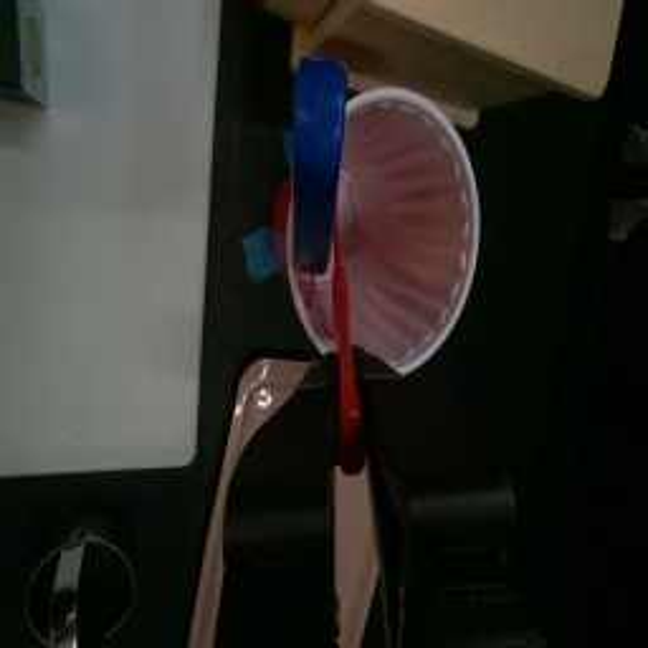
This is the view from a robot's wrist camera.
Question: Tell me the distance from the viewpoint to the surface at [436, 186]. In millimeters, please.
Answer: about 211 mm

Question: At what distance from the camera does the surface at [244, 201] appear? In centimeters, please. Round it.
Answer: about 26 cm

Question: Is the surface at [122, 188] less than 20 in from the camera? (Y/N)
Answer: Y

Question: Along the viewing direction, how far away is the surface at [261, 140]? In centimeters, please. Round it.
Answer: about 26 cm

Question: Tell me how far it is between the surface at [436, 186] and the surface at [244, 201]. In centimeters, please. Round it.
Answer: about 12 cm

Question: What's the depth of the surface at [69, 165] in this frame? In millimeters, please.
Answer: about 221 mm

